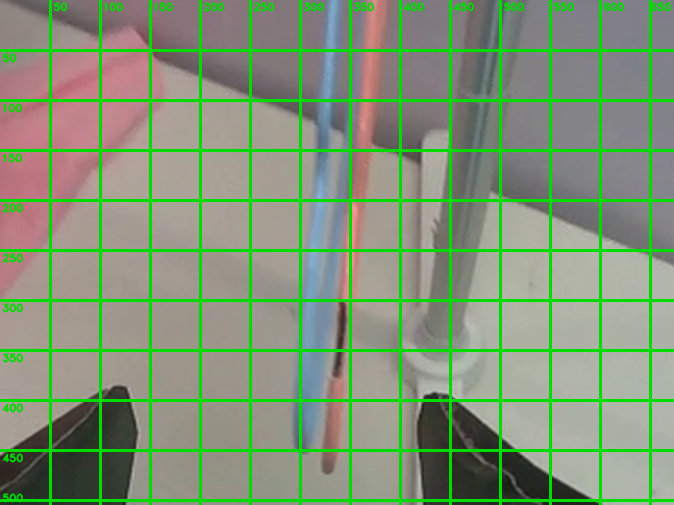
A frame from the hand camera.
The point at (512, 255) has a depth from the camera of 63.3 cm.
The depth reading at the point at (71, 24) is 77.0 cm.
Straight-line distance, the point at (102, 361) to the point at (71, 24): 35.4 cm.
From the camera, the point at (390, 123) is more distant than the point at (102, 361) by 11.9 cm.
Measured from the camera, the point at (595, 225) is 65.6 cm away.
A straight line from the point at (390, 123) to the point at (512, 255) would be 14.7 cm long.
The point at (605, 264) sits 63.3 cm from the camera.
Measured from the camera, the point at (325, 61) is 65.3 cm away.
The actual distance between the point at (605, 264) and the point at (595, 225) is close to 3.7 cm.
